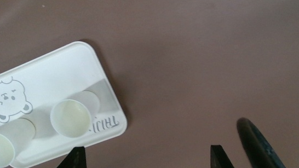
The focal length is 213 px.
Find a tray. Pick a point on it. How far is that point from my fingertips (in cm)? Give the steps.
Where the fingertips would meet: pixel (147, 148), depth: about 16.4 cm
Tray: pixel (57, 70), depth: about 44.4 cm
Ahead = object depth - fingertip depth = 44.4 - 16.4 = 28.0 cm
Right of the fingertips: about -20.9 cm
Down from the fingertips: about -6.1 cm
Distance = sqrt(ahead^2 + right^2 + down^2) = sqrt(28.0^2 + (-20.9)^2 + (-6.1)^2) = 35.5 cm
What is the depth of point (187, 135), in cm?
46.8
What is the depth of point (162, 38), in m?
0.424
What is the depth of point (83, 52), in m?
0.430
